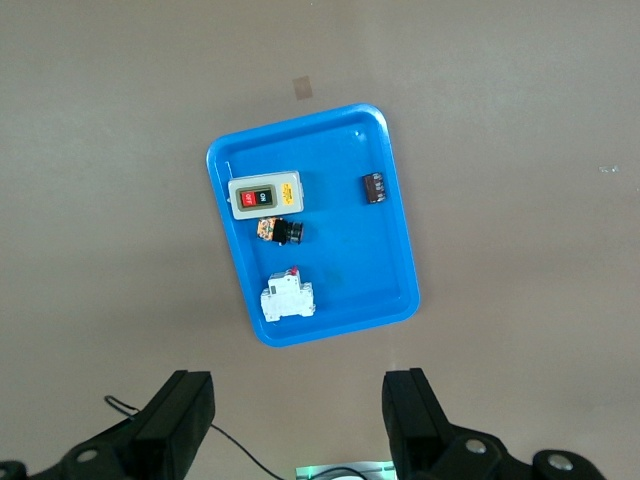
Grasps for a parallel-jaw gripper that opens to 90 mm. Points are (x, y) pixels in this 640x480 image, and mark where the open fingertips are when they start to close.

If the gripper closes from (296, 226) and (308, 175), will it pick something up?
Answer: No

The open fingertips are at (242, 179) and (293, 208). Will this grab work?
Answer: No

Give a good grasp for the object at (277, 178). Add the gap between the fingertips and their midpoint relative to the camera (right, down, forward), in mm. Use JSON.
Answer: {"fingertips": [[264, 167], [272, 220]], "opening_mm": 78, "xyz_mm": [-80, -74, 567]}

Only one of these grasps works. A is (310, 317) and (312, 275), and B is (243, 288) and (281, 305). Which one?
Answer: A

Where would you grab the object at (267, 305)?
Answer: [[298, 261], [315, 313]]

